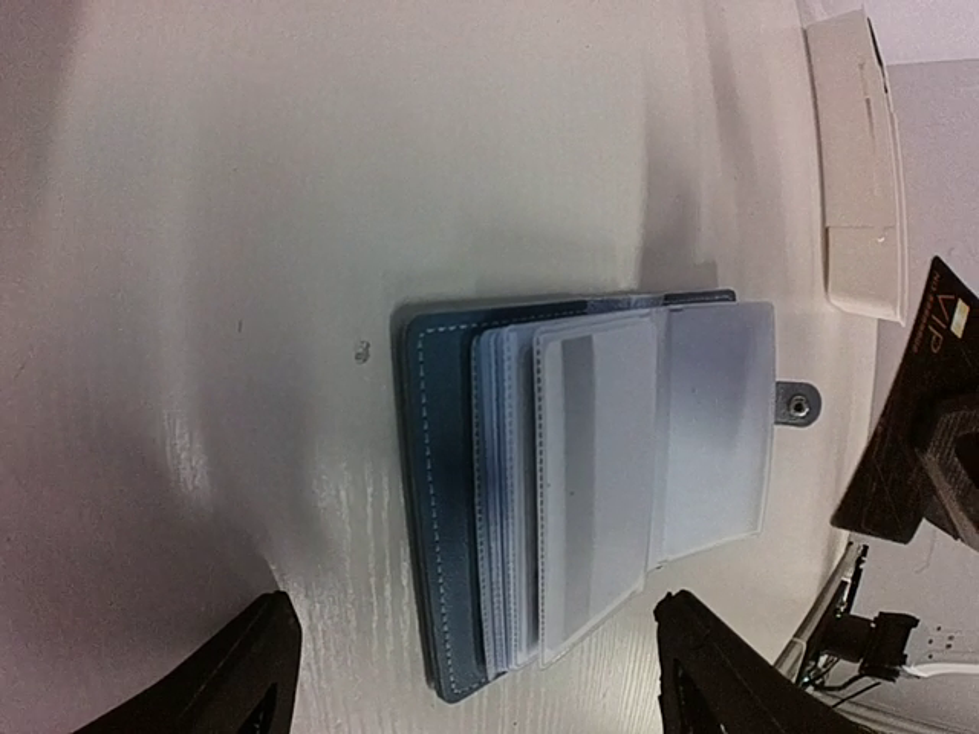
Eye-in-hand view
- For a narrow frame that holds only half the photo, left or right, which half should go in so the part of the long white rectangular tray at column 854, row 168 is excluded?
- Left
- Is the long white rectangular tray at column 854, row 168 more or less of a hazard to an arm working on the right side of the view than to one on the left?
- More
